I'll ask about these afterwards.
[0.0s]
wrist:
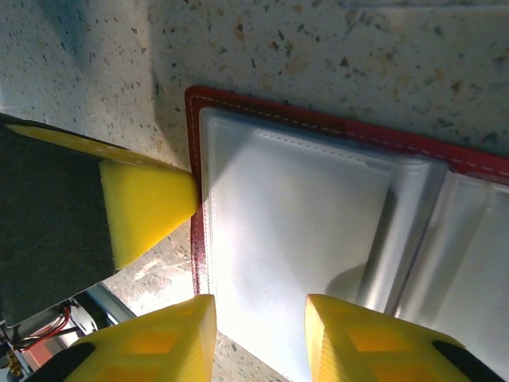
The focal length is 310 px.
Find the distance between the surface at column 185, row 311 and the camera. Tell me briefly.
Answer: Estimated at 0.079 m.
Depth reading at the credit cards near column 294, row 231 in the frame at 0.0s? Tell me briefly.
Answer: Around 0.092 m.
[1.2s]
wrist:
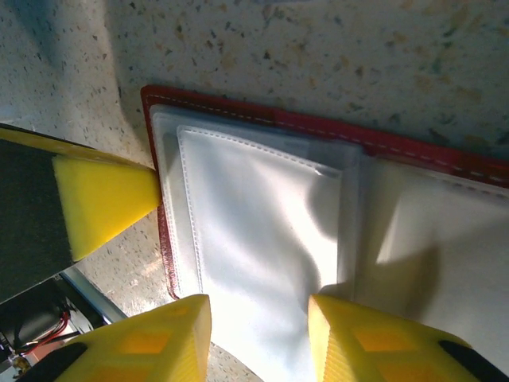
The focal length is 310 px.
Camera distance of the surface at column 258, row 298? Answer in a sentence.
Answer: The camera is 0.113 m from the surface at column 258, row 298.
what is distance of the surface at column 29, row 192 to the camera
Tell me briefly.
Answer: Roughly 0.092 m from the viewpoint.
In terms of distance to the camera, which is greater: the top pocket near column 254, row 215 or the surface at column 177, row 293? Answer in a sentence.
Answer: The surface at column 177, row 293, it's more distant.
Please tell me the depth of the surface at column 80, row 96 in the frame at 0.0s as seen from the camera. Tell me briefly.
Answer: Around 0.162 m.
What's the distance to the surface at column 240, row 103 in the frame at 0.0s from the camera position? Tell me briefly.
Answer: About 0.096 m.
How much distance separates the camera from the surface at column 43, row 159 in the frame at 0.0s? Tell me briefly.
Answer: Maybe 0.083 m.
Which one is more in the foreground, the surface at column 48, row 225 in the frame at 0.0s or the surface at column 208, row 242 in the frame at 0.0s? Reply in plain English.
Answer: Going with the surface at column 48, row 225 in the frame at 0.0s.
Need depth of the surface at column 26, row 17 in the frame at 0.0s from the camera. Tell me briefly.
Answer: Roughly 0.165 m from the viewpoint.
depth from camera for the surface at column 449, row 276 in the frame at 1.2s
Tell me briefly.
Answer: 0.068 m.
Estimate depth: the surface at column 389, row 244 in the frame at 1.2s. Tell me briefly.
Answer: 0.074 m or so.
